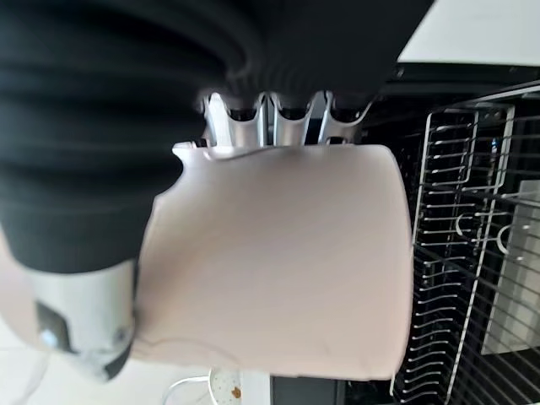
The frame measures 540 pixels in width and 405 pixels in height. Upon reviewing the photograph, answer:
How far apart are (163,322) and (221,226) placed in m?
0.04

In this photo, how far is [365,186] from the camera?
0.289 feet

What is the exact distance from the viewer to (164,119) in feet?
0.17

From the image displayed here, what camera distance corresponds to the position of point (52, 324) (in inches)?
2.59

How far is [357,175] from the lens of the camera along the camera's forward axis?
0.09 metres

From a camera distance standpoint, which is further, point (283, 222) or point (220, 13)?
point (283, 222)

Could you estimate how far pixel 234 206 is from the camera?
0.09 metres

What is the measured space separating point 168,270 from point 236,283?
0.076 ft

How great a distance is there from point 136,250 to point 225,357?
0.04m

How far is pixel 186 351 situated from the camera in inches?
3.36

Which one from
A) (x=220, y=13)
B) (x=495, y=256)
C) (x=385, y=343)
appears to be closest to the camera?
(x=220, y=13)

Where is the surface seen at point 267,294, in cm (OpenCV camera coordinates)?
(0.3, 2.5, 8.4)

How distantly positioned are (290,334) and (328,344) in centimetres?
1.2

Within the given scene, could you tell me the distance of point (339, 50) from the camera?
0.186 feet

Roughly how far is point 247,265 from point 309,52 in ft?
0.20

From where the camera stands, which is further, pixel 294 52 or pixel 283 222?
pixel 283 222

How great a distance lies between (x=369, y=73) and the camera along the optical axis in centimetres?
6.4

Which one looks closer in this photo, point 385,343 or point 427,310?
point 385,343

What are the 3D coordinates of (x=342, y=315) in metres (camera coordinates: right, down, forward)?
(0.026, 0.031, 0.082)

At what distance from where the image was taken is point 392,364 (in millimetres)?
82

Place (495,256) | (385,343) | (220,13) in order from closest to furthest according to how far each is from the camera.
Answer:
(220,13) → (385,343) → (495,256)

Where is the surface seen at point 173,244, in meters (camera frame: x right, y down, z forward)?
(-0.028, 0.010, 0.089)
